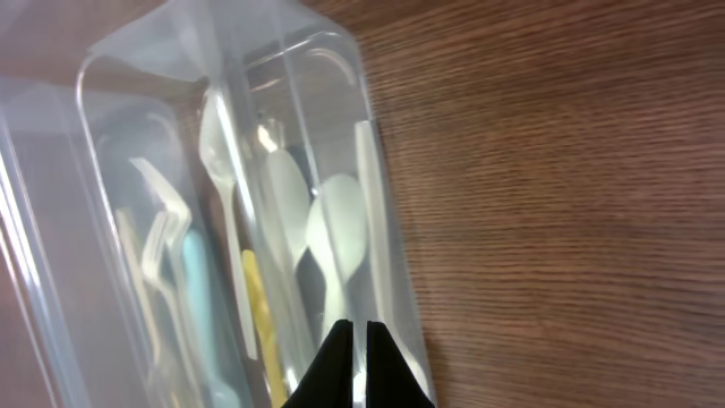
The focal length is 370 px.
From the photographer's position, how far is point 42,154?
315 mm

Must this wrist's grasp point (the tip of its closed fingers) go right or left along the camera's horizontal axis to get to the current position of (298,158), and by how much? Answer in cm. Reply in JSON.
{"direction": "left", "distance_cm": 3.1}

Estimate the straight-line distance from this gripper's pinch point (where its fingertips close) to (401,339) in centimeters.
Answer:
9.4

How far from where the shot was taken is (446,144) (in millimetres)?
160

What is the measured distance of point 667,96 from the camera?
0.124 m

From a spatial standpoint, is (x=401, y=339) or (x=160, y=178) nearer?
(x=401, y=339)

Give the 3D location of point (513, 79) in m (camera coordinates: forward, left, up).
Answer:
(0.143, -0.061, 0.048)

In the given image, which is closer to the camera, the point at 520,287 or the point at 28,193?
the point at 520,287

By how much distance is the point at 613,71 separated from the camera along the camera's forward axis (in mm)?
129

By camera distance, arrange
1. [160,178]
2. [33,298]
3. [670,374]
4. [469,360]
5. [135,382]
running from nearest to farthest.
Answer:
[670,374] → [469,360] → [160,178] → [135,382] → [33,298]

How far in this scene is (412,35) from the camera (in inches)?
6.20

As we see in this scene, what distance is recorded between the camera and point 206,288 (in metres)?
0.242

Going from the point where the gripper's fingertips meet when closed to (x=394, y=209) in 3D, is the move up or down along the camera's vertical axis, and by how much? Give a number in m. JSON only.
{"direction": "up", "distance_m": 0.032}

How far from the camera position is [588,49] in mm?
131

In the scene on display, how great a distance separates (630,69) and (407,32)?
8.5 centimetres

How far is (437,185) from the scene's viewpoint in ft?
0.540

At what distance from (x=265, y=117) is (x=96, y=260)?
228 millimetres

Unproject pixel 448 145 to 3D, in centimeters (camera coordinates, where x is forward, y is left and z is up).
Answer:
(15.9, -3.9, 2.5)

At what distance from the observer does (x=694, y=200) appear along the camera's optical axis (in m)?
0.125

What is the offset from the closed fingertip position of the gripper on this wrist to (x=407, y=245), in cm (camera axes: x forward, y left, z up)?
(8.2, -2.3, 1.4)

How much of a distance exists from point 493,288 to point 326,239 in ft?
0.273

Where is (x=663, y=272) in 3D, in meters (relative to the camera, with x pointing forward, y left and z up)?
(0.133, -0.111, -0.026)

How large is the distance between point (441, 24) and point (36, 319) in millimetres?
475

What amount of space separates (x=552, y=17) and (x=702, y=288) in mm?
111

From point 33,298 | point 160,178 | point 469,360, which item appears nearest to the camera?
point 469,360

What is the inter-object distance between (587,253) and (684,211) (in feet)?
0.110

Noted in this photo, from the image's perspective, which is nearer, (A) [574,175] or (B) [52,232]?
(A) [574,175]
